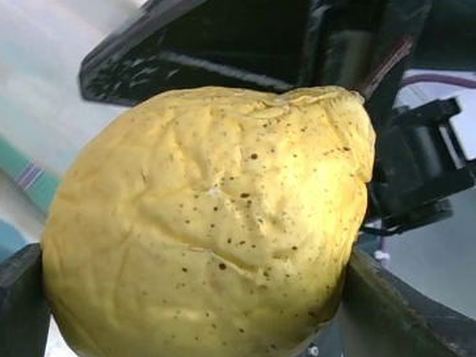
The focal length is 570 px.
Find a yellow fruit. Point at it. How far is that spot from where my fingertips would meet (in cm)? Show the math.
Where the fingertips would meet: at (191, 264), depth ≈ 14.9 cm
Yellow fruit: at (211, 202), depth ≈ 11.0 cm
Ahead = object depth - fingertip depth = 11.0 - 14.9 = -3.9 cm
Right of the fingertips ≈ 0.4 cm
Down from the fingertips ≈ -1.7 cm
Total distance = √(ahead² + right² + down²) = √((-3.9)² + 0.4² + (-1.7)²) = 4.3 cm
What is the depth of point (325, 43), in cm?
15.7
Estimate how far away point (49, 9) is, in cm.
41.0
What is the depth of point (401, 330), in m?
0.098
